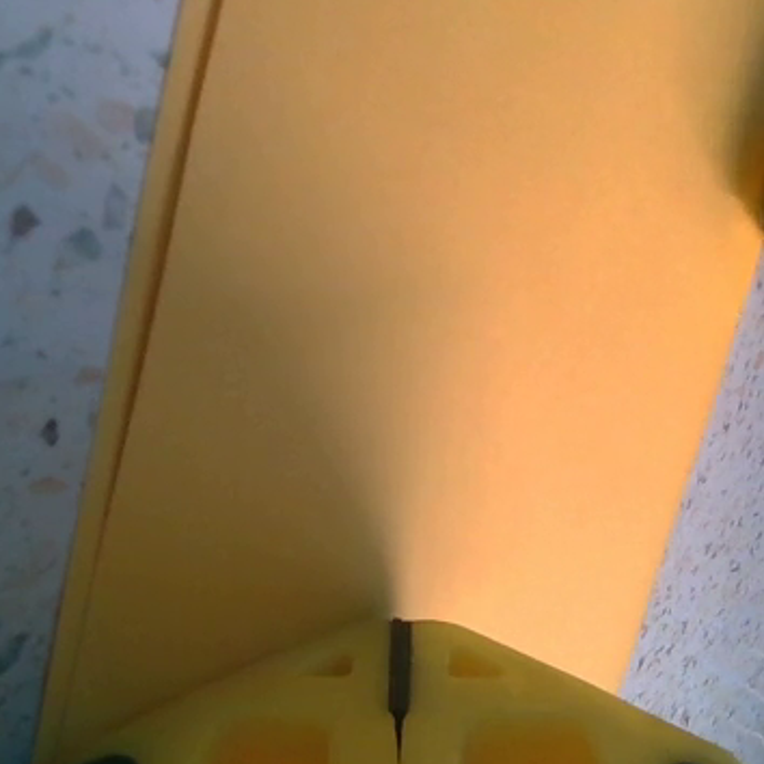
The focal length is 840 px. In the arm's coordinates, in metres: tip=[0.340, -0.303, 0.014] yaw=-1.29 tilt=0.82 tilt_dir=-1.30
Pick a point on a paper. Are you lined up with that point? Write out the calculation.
Paper: pixel (497, 102)
Going straight down, the gripper lands at: (381, 654)
Gap right in the image ~ 0.015 m
Gap up in the image ~ 0.058 m
Image right, in the arm's axes = (cos(yaw), sin(yaw)) = (cos(-1.29), sin(-1.29)) = (0.277, -0.961)
Image up, in the arm's axes = (-sin(yaw), cos(yaw)) = (0.961, 0.277)
Move = gap right * image right + gap up * image up = 0.015 * (0.277, -0.961) + 0.058 * (0.961, 0.277) = (0.060, 0.002) m
New position = tip + move = (0.340, -0.303) + (0.060, 0.002) = (0.400, -0.301) m
Distance to move = sqrt(0.060**2 + 0.002**2) = 0.060 m
Lined up (within 0.02 m)? 0.060 >= 0.02, so no
